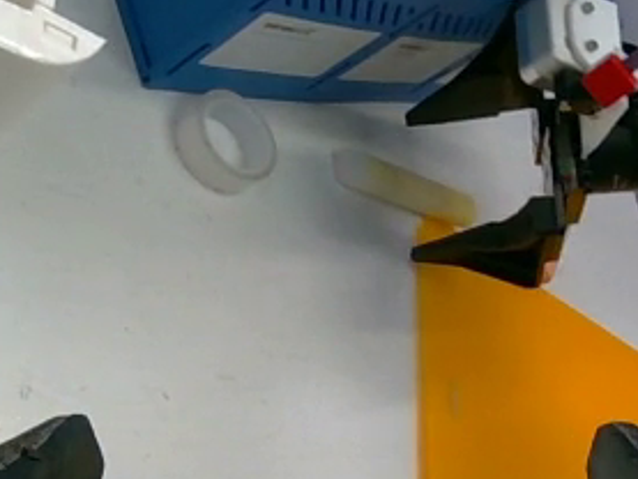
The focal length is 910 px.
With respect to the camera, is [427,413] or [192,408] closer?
[192,408]

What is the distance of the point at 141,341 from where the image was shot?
0.404 m

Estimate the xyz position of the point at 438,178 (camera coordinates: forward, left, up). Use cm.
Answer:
(62.2, -8.2, 4.1)

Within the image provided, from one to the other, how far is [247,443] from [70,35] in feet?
0.790

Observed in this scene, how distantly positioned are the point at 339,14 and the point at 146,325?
17.1cm

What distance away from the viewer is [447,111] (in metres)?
0.567

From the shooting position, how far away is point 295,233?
1.646 ft

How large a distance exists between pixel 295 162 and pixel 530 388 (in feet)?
0.765

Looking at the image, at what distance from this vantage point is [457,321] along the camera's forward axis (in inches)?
22.75

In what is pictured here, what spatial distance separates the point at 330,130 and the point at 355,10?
12.2 cm

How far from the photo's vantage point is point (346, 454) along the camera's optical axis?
1.535 ft

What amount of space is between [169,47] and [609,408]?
441 millimetres

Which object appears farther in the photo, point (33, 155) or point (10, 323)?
point (33, 155)

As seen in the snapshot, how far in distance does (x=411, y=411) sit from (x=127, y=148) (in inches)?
8.51

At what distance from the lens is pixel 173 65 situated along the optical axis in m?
0.444

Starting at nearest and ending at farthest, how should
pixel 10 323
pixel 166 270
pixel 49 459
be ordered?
pixel 49 459, pixel 10 323, pixel 166 270

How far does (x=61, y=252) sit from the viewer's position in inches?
15.43

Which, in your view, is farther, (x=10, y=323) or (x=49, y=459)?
(x=10, y=323)

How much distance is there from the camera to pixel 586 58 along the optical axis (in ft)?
1.355

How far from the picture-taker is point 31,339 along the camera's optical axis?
0.367 metres

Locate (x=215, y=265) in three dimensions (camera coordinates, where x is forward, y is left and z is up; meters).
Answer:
(0.451, 0.051, -0.014)

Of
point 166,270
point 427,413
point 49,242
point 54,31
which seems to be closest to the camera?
point 54,31

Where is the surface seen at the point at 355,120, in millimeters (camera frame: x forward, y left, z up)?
(577, -24, 73)
